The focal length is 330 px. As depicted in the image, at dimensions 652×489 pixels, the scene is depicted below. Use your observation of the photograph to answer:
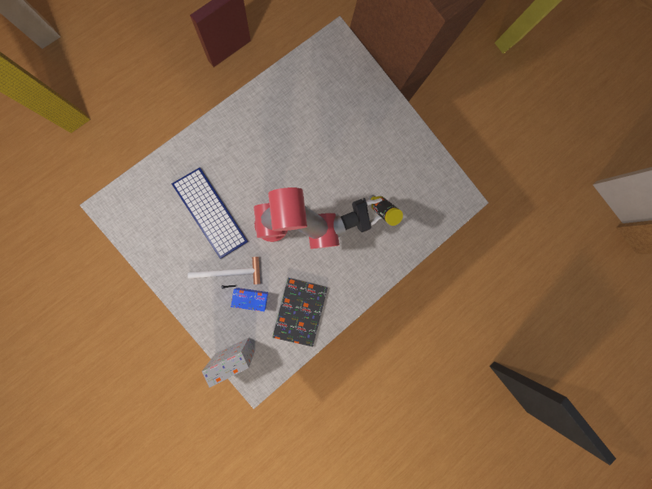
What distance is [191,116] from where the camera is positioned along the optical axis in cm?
204.2

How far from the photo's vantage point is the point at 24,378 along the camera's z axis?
186.7cm

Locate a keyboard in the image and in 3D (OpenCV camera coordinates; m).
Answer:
(209, 213), at (-0.467, -0.126, 1.311)

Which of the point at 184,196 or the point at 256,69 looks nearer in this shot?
the point at 184,196

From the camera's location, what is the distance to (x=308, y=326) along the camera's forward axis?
132.9 centimetres

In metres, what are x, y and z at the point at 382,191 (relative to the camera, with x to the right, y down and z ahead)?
(0.245, -0.228, 1.412)

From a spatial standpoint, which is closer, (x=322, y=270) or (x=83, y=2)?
(x=322, y=270)

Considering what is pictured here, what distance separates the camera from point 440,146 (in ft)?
4.76

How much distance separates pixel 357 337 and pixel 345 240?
0.95 metres

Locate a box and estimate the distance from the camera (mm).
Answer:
[229,362], 1107 mm

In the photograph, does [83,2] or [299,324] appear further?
[83,2]

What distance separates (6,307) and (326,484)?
2165 mm

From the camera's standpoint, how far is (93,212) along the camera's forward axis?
127.4 centimetres

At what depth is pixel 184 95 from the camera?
2043 millimetres

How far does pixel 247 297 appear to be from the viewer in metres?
1.25

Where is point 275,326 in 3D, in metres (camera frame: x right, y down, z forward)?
(-0.202, 0.330, 1.314)

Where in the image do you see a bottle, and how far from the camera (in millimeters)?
(386, 210), 1111 millimeters

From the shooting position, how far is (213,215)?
1313mm

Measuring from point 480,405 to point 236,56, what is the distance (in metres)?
2.79

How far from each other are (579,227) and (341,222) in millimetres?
2111
